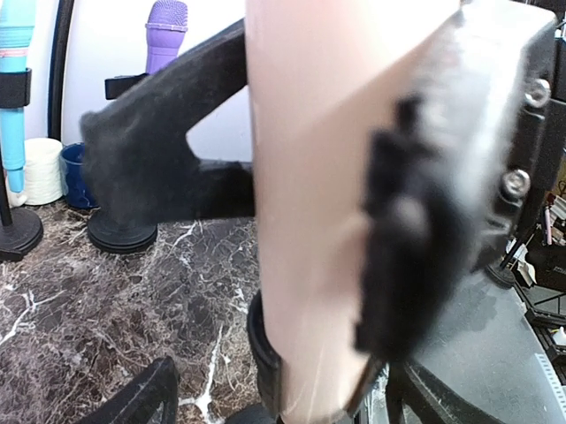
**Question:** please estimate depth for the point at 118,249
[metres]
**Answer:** 0.373 metres or so.

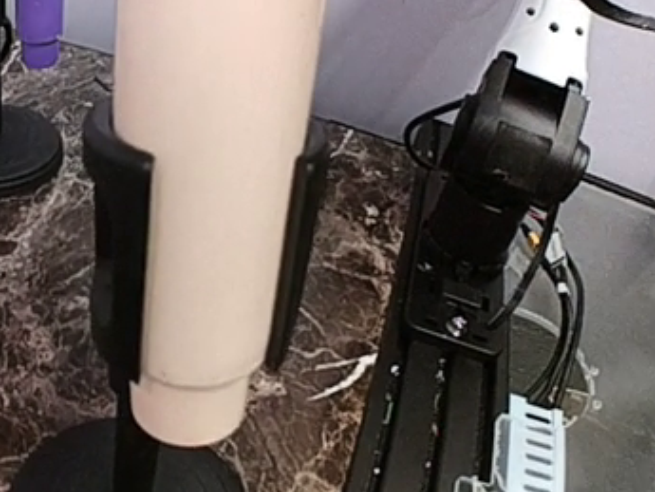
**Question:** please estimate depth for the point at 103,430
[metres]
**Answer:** 0.290 metres or so.

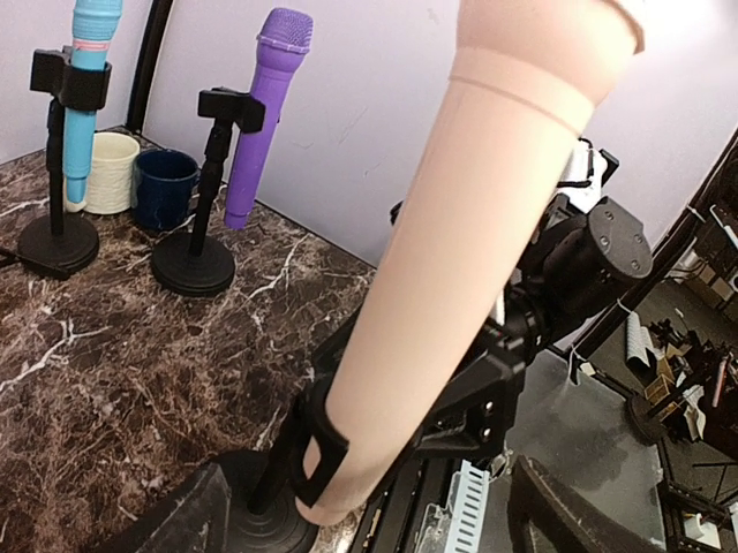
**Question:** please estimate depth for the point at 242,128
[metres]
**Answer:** 0.341 metres or so.

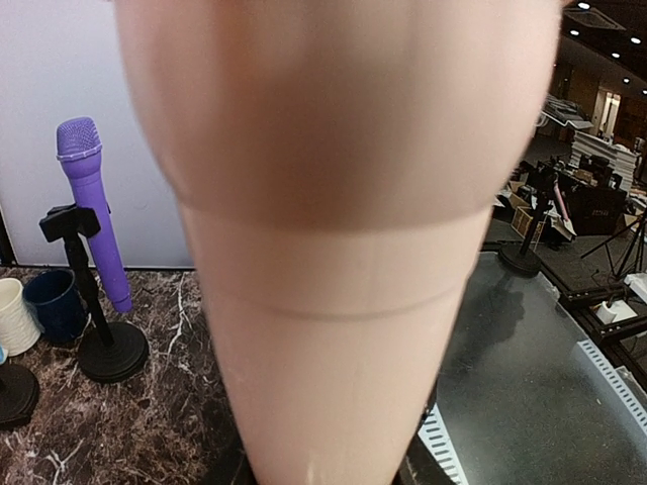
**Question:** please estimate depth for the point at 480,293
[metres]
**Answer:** 0.614 metres or so.

